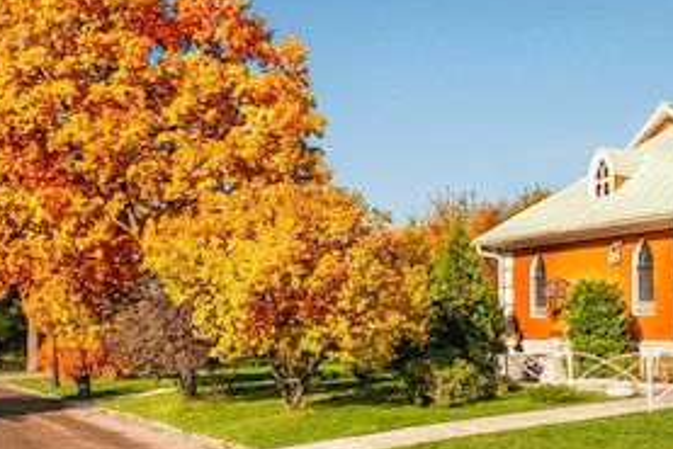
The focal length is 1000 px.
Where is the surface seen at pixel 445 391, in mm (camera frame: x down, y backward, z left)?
(3606, -21480, -2371)

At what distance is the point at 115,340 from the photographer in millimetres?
25920

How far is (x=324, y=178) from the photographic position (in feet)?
86.6

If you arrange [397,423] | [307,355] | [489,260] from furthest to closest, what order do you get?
[489,260] > [307,355] > [397,423]

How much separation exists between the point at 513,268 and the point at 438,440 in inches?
652

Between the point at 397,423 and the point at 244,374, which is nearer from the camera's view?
the point at 397,423

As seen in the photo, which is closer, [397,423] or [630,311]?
[397,423]

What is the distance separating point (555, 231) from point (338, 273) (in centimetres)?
1091

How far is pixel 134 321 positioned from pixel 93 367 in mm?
7942

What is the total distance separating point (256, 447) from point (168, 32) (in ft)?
46.8

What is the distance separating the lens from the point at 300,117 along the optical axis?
85.9 ft

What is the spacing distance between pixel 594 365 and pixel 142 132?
12.9 meters

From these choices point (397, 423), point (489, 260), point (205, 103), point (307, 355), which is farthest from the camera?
point (489, 260)

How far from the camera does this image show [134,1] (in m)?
27.2

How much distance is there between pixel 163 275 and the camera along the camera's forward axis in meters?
22.9

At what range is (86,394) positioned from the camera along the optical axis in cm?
3183

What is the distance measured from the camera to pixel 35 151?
2682 cm

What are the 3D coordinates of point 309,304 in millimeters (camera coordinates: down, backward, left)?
(1611, -20390, 505)

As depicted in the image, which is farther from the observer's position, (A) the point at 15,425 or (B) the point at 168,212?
(B) the point at 168,212

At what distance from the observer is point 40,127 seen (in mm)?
26499

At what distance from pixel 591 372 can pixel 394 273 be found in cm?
706

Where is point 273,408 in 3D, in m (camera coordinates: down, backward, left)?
(4.15, -22.94, 1.38)

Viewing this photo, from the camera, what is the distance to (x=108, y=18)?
27.3 m
